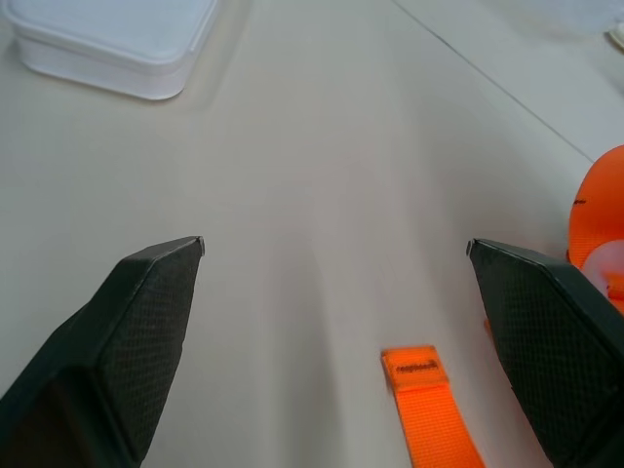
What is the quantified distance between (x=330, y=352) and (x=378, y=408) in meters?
0.028

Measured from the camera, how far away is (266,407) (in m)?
0.136

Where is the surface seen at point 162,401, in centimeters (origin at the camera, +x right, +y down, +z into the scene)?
(-2.8, 3.2, 7.3)

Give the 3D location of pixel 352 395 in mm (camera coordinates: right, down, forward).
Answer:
(18, 63, 149)

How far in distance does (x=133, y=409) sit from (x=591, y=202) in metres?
0.205

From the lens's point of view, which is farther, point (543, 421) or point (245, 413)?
point (245, 413)

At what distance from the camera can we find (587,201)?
0.180m

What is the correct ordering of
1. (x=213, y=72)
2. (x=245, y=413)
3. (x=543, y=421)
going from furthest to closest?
1. (x=213, y=72)
2. (x=245, y=413)
3. (x=543, y=421)

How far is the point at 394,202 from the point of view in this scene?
21.2cm

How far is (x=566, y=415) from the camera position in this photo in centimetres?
6.3

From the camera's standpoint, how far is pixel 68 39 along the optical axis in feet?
0.518

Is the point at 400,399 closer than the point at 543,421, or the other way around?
the point at 543,421

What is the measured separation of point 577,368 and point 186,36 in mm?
192

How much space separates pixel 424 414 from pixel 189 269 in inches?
4.46

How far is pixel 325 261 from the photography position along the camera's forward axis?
0.178 metres

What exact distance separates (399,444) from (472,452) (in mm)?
29

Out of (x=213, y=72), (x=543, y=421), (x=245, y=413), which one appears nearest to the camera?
(x=543, y=421)

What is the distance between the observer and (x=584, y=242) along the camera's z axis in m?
0.177

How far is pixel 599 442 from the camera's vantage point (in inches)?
2.27

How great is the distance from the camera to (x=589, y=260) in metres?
0.170

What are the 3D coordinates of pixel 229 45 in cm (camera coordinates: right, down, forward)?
(-4.8, -11.8, 23.8)

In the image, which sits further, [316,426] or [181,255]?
[316,426]

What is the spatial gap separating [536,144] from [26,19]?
320 millimetres
